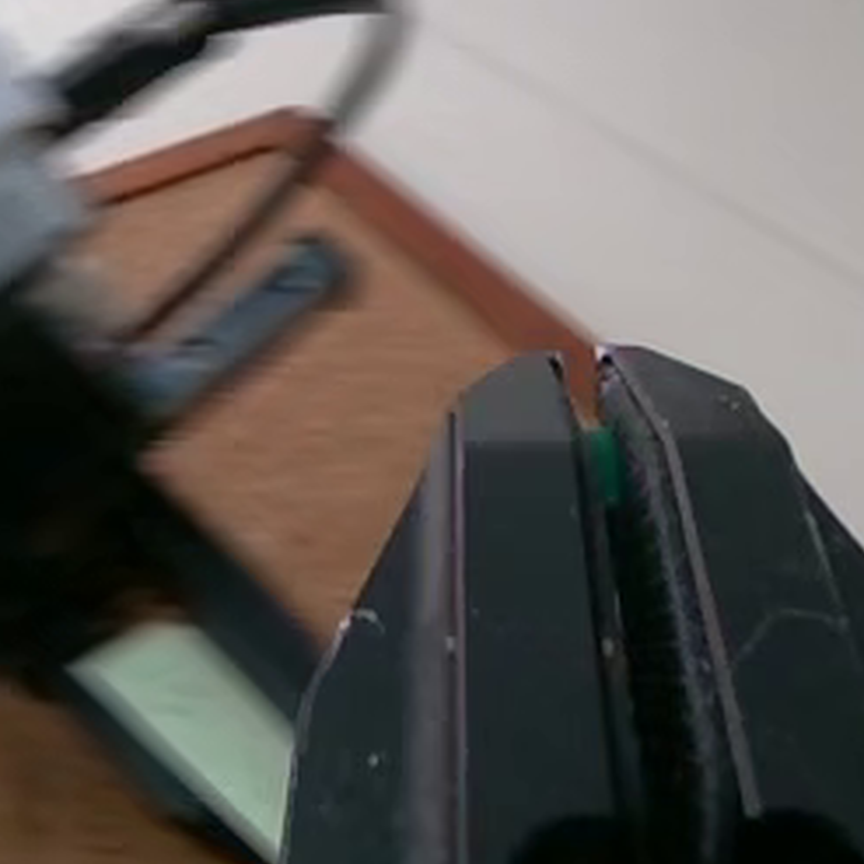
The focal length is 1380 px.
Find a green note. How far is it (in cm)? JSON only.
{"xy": [159, 676], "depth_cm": 19.0}
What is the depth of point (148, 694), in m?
0.189
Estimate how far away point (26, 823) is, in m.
0.236
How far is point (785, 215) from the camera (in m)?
0.380
